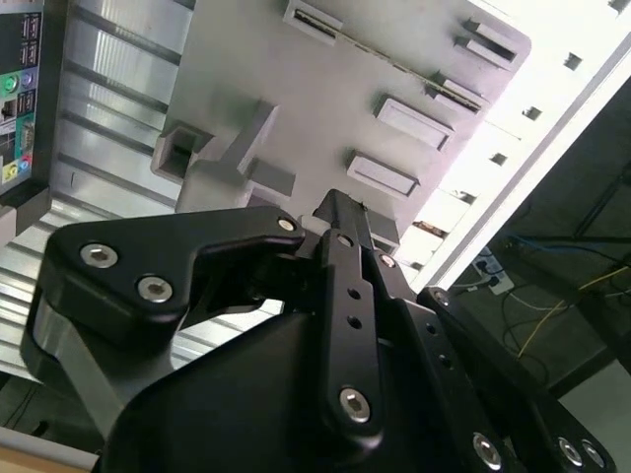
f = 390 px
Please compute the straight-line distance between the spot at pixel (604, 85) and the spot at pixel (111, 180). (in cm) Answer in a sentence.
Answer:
It comes to 39.4 cm.
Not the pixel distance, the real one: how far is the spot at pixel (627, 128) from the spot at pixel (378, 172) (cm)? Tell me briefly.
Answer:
About 114.5 cm apart.
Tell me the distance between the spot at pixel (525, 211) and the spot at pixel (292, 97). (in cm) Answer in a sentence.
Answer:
It comes to 115.4 cm.
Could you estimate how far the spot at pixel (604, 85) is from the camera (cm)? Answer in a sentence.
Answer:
The camera is 27.6 cm from the spot at pixel (604, 85).
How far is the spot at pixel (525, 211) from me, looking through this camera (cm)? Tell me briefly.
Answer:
Somewhere near 121.8 cm.
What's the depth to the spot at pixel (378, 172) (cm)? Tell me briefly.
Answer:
30.4 cm from the camera.
